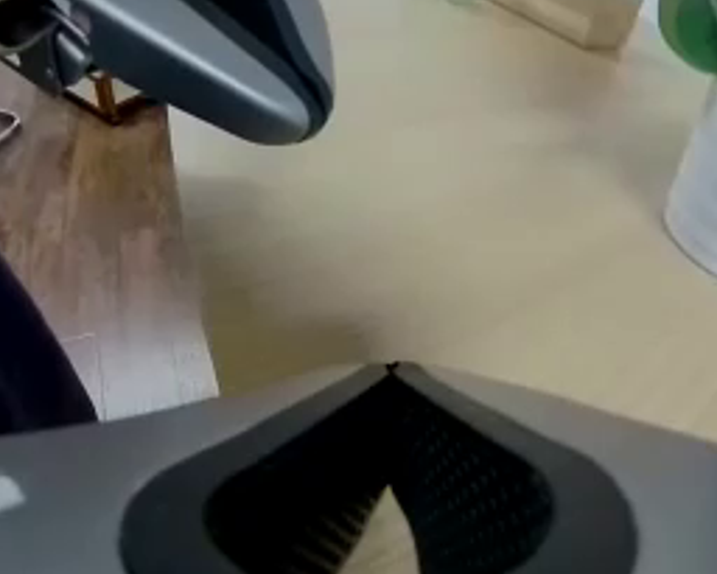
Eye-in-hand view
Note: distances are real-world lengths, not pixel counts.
From the spot at pixel (331, 102) to the spot at pixel (600, 334) it is fifteen centimetres.
The distance from the camera to the spot at pixel (600, 334) is seventeen centimetres.
In terms of distance to the camera, between the spot at pixel (410, 320) and the spot at pixel (247, 107) the larger belongs to the spot at pixel (410, 320).
